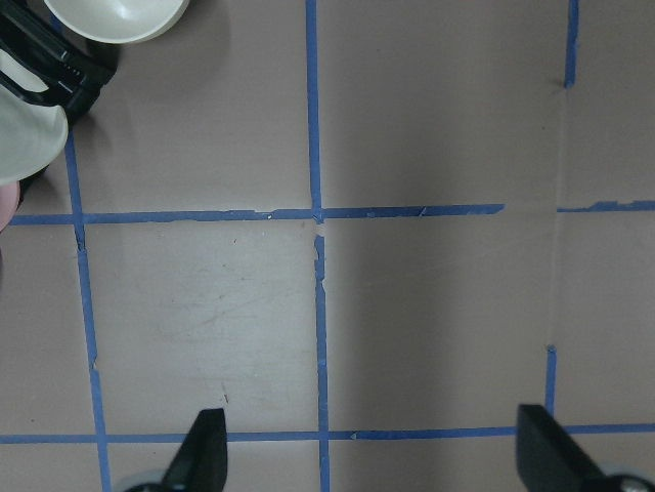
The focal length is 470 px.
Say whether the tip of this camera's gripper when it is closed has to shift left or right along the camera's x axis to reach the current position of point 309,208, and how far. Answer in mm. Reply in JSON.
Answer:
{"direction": "left", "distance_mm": 33}

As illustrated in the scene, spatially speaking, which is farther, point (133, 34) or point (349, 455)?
point (349, 455)

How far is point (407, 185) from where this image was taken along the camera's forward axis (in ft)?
1.534

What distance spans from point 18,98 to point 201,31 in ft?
0.568

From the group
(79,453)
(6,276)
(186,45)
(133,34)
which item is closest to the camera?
(133,34)

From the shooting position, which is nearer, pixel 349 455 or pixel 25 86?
pixel 25 86

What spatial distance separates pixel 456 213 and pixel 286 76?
21.3cm

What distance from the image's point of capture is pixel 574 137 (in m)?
0.457

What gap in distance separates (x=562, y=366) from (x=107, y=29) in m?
0.546

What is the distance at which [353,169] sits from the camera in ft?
1.528

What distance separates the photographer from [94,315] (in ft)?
1.610

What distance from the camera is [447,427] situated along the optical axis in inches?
20.05

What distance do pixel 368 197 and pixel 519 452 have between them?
0.346m

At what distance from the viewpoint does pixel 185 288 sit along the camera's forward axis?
48.6 centimetres

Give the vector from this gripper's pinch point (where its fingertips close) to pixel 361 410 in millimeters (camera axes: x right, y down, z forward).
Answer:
(21, 116, 346)

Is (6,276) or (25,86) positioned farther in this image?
(6,276)

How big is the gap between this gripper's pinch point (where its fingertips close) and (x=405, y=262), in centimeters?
32.9

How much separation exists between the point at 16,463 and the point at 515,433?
545mm

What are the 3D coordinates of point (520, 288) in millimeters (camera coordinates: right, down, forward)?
(193, 41, 483)

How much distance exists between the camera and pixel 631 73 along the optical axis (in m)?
0.448

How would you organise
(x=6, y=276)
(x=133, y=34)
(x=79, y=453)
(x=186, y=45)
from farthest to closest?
(x=79, y=453) → (x=6, y=276) → (x=186, y=45) → (x=133, y=34)

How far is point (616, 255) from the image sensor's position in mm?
475

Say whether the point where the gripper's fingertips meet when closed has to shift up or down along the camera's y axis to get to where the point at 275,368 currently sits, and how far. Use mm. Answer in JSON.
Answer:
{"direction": "down", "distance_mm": 69}

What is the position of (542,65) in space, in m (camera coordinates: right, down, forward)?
(0.201, -0.172, 0.448)

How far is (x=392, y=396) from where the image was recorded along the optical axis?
50.4 centimetres

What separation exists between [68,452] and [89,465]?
27 millimetres

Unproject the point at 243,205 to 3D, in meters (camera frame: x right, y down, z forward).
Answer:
(-0.087, -0.042, 0.472)
